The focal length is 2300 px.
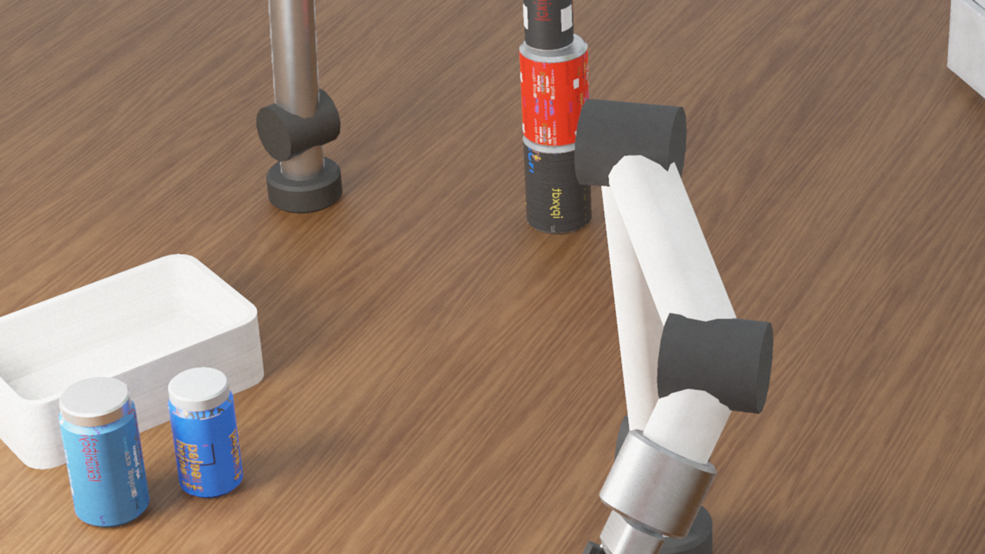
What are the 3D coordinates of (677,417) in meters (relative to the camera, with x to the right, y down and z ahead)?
(0.133, 0.101, 1.660)

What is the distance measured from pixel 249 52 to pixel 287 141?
0.460m

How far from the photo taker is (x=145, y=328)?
244.7cm

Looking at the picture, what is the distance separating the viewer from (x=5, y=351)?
2355mm

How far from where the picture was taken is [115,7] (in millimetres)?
3175

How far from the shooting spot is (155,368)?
2.267 m

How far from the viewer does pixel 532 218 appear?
2.587 metres

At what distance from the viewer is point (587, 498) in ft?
7.092

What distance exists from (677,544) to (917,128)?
0.902 m

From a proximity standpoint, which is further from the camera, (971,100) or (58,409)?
(971,100)

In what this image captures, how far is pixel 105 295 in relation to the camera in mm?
2400

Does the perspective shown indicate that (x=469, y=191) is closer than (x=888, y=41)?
Yes

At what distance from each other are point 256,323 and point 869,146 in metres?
0.817

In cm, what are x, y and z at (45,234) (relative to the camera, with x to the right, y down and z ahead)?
(-51.3, -4.9, 264.0)

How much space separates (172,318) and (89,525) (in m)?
0.358

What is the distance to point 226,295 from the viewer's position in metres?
2.371

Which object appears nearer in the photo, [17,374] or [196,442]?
[196,442]
